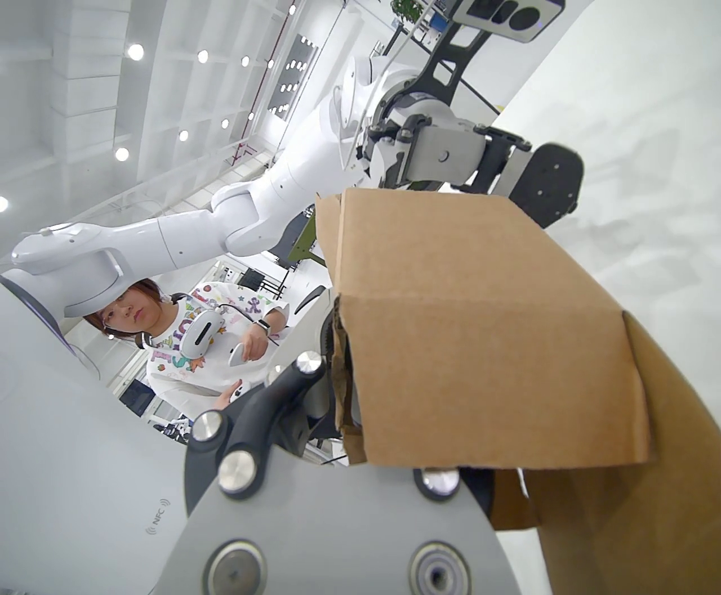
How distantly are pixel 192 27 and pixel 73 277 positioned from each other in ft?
18.321

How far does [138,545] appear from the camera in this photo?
25.8 centimetres

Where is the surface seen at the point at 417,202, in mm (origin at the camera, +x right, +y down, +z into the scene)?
(27, -35, 118)

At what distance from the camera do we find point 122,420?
0.322 meters

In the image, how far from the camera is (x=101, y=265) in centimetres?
39.1

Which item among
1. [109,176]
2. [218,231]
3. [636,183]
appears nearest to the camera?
[636,183]

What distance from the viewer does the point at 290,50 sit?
5.303 m

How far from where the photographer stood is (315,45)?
16.658ft

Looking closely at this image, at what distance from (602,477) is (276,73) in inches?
289.24

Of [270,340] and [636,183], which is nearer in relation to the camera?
[636,183]

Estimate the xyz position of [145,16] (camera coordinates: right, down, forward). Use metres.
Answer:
(-2.830, -3.592, 3.216)

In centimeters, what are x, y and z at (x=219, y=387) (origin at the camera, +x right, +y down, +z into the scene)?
(-40.2, 31.3, 77.9)

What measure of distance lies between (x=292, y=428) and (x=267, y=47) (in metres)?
7.436

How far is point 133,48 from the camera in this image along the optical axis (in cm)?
337.0

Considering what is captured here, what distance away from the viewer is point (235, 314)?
84.4cm

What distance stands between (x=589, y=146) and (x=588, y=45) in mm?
167

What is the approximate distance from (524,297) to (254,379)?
860 millimetres

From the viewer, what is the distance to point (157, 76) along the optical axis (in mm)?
3783

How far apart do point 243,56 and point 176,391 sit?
6.543m

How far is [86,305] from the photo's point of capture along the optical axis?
375mm

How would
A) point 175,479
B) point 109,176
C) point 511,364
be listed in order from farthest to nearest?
point 109,176
point 175,479
point 511,364

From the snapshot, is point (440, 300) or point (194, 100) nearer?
point (440, 300)

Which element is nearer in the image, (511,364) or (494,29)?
(511,364)
